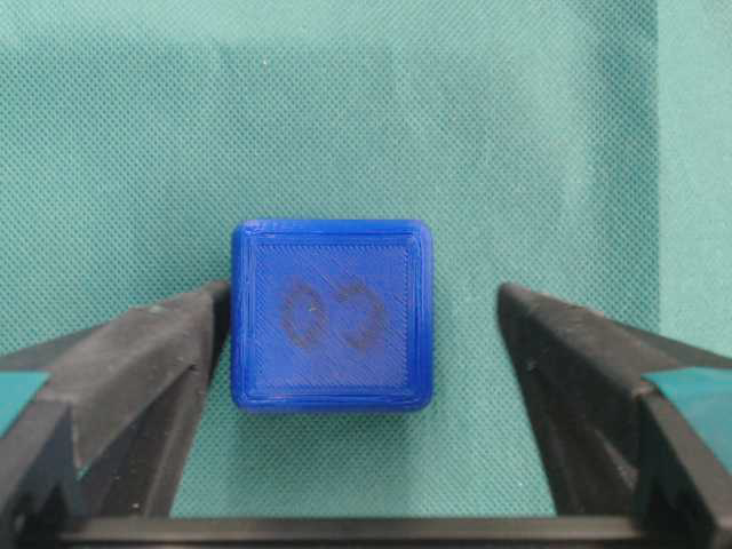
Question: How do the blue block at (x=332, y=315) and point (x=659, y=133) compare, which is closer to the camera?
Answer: the blue block at (x=332, y=315)

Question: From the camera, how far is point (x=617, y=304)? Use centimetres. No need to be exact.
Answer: 18 cm

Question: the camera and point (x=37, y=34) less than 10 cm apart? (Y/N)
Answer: N

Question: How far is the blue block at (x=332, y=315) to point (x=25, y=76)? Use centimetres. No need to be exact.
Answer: 11 cm

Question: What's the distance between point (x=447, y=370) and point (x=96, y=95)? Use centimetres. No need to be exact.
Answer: 11 cm

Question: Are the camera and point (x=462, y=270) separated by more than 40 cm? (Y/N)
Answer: N

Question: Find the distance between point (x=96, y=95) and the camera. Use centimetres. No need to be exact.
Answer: 18 cm

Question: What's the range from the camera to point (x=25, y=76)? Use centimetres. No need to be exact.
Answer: 18 cm

